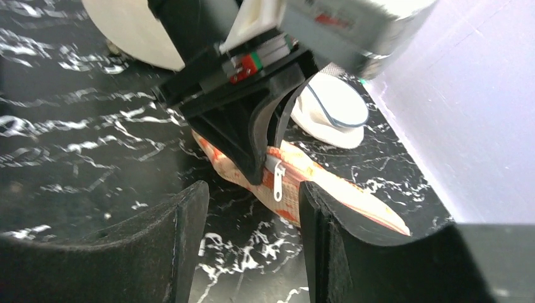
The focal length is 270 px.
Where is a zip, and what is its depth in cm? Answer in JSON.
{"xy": [274, 162], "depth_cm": 19.0}
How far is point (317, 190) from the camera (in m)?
0.123
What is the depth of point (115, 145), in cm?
35.1
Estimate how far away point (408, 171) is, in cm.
58.6
